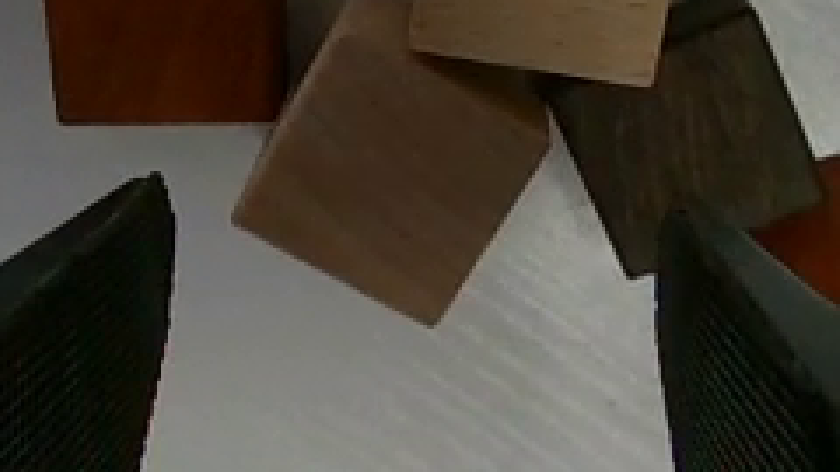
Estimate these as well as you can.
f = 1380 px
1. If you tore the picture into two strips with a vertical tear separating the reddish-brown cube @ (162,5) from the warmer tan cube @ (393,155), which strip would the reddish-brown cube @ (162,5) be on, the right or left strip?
Left
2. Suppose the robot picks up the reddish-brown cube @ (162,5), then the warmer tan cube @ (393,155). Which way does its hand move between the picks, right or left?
Right
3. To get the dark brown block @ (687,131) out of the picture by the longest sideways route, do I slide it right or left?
Left
